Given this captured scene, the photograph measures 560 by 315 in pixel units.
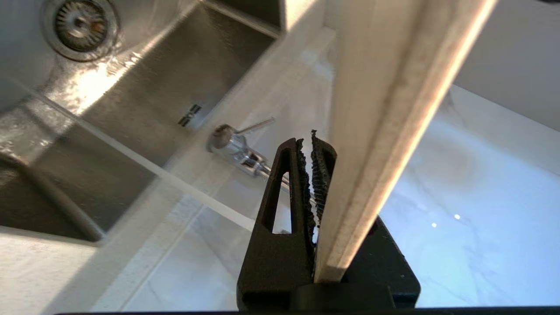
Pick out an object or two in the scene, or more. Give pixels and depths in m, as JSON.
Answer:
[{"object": "sink", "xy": [144, 88], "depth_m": 0.538}]

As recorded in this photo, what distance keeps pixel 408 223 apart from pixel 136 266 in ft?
1.658

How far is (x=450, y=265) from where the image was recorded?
0.489 m

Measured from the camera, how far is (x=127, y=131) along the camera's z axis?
1.660 feet

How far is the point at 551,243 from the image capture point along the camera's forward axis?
0.495 m

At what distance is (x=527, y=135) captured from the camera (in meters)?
0.586

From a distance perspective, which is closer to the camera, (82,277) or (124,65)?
(82,277)

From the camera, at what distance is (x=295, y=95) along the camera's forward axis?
0.641m

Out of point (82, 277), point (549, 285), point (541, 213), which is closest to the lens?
point (82, 277)

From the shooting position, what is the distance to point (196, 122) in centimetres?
51.2

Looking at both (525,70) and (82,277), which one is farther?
(525,70)

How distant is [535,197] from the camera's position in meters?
0.532

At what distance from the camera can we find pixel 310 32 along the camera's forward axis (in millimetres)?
668

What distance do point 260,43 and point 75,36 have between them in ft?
1.043

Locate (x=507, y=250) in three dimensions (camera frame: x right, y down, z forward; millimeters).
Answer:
(411, 167, 494)

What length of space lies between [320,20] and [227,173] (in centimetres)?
43.2

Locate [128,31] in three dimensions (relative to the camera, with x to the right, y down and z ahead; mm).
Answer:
(-278, -232, 516)

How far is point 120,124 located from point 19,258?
265mm
